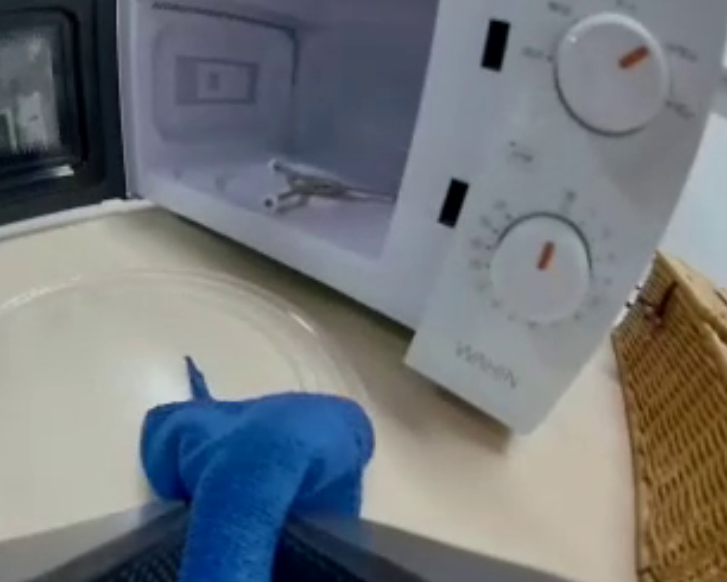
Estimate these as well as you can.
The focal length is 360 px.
Point <462, 362> appears at a camera distance of 19.4 cm.
As far as I can tell, point <86, 381> is 14.9 cm from the camera.
The estimated depth of point <10, 58> from the camera is 18.3 cm.
The z-distance from the camera to point <17, 24> is 17.4 cm.
